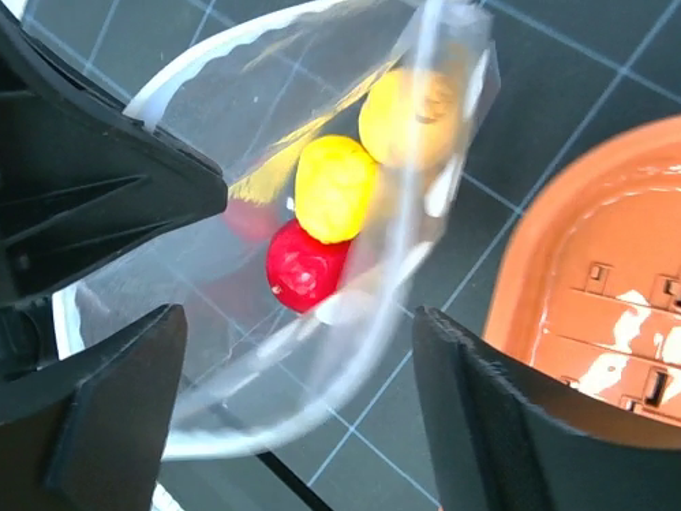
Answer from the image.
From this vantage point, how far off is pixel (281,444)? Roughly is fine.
Roughly 47 cm.

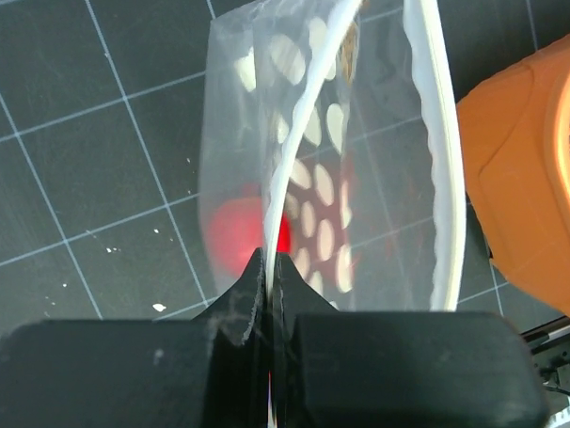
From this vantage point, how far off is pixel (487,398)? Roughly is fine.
Roughly 3 cm.

